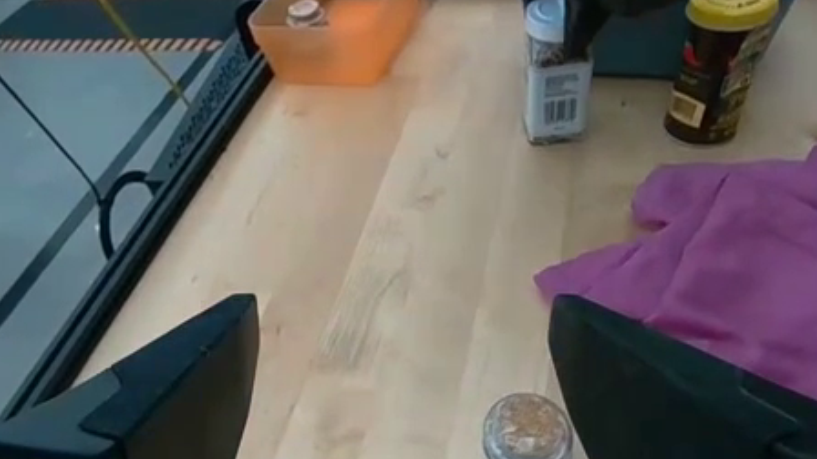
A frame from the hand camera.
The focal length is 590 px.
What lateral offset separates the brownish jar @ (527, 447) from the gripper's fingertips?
With respect to the gripper tips, the lateral displacement of the brownish jar @ (527, 447) is 0.068 m right.
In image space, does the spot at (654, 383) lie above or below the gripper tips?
In the photo, the spot at (654, 383) is below the gripper tips.
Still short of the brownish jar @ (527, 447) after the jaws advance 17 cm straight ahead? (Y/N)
N
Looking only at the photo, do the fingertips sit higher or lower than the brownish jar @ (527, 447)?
In the photo, the fingertips appear higher than the brownish jar @ (527, 447).
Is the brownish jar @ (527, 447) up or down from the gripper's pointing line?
For pointing at the brownish jar @ (527, 447), the required vertical shift in the end effector's frame is down.
